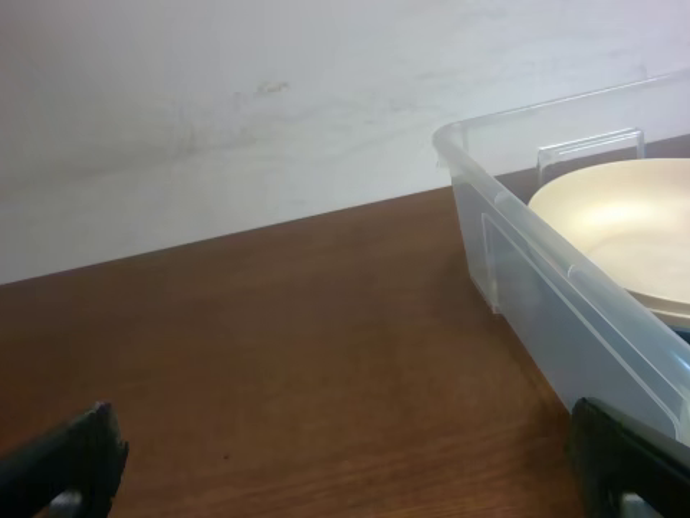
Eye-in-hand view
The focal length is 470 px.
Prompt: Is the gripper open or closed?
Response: The gripper is open, with its two fingers far apart.

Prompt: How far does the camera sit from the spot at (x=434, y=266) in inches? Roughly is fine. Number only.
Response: 18

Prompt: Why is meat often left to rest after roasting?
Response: So it keeps more of its juices.

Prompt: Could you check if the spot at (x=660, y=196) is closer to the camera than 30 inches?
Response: Yes.

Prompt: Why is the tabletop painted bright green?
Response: It isn't green; it's brown.

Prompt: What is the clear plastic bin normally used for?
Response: It is normally used for storing and carrying things.

